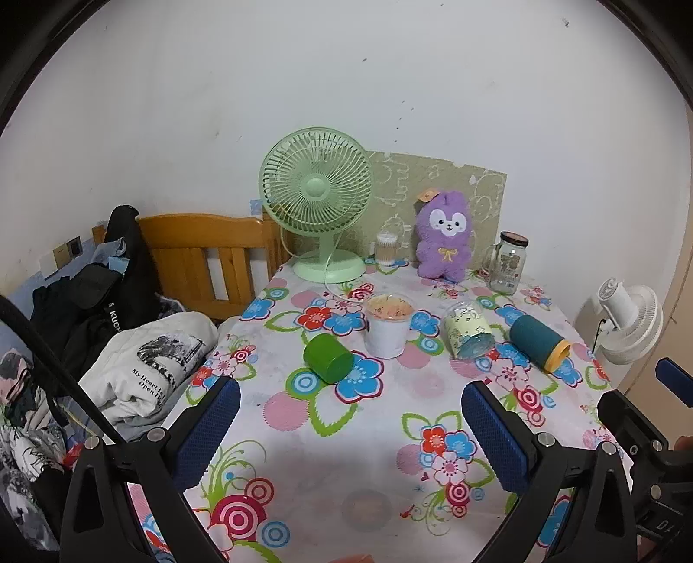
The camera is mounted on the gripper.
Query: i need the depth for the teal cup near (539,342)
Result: approx. 13.7 inches
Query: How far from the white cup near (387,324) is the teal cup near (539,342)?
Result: approx. 10.1 inches
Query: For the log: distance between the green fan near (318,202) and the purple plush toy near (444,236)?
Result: approx. 11.7 inches
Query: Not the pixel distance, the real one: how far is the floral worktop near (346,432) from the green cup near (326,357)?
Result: approx. 3.7 inches
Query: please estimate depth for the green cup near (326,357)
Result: approx. 12.6 inches
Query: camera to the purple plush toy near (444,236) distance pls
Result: approx. 22.5 inches
